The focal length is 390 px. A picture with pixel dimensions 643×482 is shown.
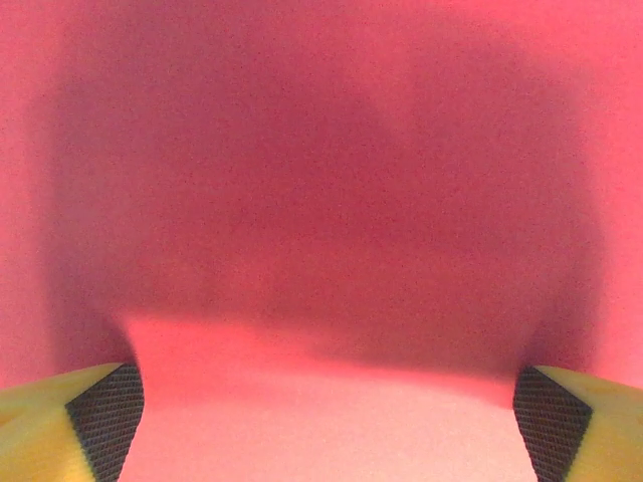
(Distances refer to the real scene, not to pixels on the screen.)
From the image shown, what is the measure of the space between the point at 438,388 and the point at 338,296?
0.110ft

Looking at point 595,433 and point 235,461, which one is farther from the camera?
point 235,461

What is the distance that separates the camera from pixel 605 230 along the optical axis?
0.272ft

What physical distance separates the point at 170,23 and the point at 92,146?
0.029m

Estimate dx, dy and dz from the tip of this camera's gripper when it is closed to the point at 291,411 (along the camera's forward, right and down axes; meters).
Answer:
(0.001, -0.008, 0.007)

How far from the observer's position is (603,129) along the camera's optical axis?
7.8cm

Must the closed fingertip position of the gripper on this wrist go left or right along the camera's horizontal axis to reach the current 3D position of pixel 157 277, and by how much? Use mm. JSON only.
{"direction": "left", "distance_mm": 38}

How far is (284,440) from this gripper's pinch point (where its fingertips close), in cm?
1.9

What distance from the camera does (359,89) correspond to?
0.251 ft

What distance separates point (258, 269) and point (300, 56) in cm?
4.4

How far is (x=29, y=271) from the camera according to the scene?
0.087 metres

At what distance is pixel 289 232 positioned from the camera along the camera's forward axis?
0.084m

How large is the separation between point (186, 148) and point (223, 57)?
0.063ft

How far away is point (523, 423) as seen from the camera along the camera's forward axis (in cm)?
8.9

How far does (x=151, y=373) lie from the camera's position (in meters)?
0.092

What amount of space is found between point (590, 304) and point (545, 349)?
1.4 cm

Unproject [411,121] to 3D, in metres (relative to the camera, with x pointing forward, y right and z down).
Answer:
(0.078, 0.018, -0.024)

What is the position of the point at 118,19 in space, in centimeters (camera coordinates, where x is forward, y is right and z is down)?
(7.4, -3.9, -4.2)

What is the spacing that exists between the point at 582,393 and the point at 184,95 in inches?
3.76

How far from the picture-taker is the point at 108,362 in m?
0.092

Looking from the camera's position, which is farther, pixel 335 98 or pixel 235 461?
pixel 235 461

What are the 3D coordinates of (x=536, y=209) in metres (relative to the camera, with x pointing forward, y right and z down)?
(0.082, 0.045, -0.007)

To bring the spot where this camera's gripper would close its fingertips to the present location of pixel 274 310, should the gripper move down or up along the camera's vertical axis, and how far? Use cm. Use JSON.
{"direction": "up", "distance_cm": 1.8}

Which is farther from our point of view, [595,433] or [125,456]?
[125,456]

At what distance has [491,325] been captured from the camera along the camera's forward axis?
3.49 inches
